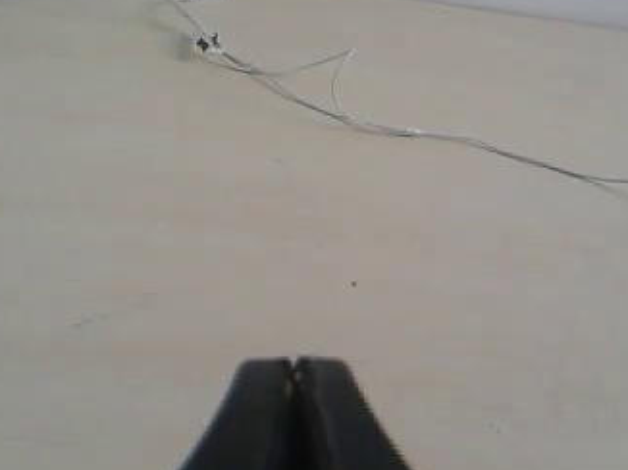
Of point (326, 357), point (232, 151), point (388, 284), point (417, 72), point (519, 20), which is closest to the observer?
point (326, 357)

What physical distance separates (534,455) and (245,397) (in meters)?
0.279

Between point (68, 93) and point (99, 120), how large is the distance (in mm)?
30

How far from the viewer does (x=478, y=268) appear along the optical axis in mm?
443

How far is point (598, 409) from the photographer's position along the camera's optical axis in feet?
1.271

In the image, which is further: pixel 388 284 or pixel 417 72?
pixel 417 72

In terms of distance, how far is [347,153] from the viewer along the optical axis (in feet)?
1.639

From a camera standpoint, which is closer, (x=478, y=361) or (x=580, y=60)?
(x=478, y=361)

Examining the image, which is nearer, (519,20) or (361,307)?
(361,307)

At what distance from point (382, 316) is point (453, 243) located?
2.79 inches

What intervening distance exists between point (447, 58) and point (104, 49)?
220 millimetres

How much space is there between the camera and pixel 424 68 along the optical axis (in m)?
0.596

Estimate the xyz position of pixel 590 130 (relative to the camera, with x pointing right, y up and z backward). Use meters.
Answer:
(0.166, 0.063, -0.572)

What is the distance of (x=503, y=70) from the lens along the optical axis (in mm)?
615

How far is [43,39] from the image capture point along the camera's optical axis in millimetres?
533

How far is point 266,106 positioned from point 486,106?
139 mm

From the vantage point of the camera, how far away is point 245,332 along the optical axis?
381mm

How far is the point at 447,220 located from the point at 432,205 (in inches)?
0.51

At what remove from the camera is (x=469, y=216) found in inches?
18.71

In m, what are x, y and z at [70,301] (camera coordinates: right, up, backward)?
(-0.096, -0.026, -0.375)

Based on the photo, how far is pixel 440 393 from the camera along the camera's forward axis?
376mm

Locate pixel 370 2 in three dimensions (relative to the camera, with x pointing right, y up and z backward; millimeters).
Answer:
(40, 164, -661)

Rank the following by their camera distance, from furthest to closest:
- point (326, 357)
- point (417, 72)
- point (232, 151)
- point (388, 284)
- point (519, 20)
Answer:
point (519, 20) > point (417, 72) > point (232, 151) > point (388, 284) > point (326, 357)
